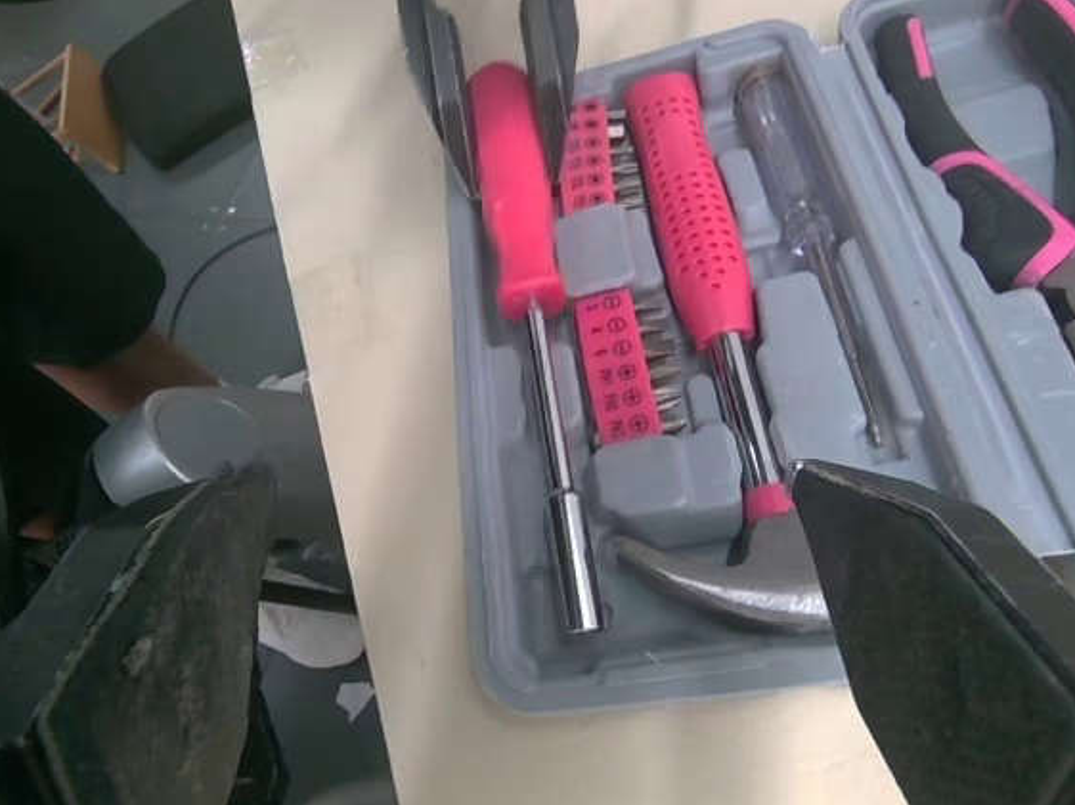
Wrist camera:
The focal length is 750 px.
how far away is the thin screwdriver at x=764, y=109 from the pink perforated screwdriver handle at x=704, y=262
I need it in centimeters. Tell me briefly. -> Roughly 6.3 cm.
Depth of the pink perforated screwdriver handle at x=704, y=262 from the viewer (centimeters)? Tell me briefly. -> Roughly 20.1 cm from the viewpoint.
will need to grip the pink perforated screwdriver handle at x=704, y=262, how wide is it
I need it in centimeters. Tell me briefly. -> Around 2.1 cm, I'd say.
